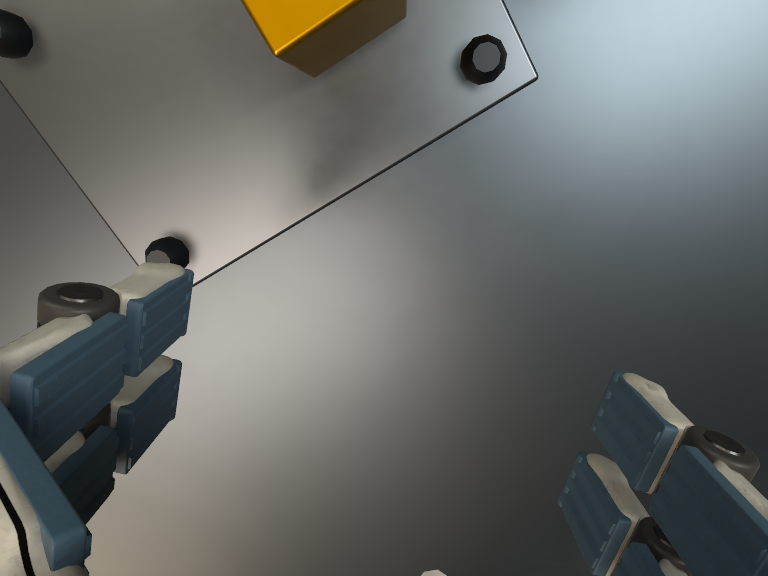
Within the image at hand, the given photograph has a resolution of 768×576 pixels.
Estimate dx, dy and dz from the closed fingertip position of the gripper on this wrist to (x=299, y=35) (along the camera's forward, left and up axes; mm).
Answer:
(11, 28, 111)

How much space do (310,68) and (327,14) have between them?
1.89 inches

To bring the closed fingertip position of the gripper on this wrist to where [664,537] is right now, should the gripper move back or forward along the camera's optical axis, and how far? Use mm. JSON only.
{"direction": "back", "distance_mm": 26}

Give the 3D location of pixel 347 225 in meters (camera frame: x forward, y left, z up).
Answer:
(0.291, 0.021, 0.037)

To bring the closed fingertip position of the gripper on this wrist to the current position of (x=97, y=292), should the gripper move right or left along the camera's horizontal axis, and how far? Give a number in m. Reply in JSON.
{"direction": "left", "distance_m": 0.062}

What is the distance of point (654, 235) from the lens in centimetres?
28.7

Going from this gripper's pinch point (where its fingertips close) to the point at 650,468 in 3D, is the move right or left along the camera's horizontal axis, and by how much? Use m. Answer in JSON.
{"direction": "right", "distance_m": 0.063}

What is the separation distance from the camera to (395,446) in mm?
336

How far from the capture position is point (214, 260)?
0.850 ft

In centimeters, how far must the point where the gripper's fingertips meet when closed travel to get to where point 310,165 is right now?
13.7

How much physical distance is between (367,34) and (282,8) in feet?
0.186

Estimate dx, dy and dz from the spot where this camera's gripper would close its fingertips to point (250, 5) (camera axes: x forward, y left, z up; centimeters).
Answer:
(0.9, 4.3, 11.9)

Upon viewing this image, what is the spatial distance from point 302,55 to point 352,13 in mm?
24

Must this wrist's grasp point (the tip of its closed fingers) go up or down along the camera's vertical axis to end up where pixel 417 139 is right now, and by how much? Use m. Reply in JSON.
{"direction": "up", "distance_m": 0.102}

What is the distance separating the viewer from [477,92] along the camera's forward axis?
0.230m

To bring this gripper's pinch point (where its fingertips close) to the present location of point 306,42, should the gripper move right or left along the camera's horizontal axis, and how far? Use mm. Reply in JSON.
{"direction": "left", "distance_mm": 27}

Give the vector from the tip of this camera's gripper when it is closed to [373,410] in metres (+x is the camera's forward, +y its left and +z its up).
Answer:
(0.181, 0.008, -0.050)

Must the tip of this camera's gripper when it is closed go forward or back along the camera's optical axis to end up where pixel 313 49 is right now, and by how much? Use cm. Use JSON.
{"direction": "forward", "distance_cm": 3.0}

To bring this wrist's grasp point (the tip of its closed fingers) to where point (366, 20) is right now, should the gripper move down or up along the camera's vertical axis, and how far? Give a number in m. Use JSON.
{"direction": "up", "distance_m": 0.128}

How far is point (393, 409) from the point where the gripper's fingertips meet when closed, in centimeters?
18.7
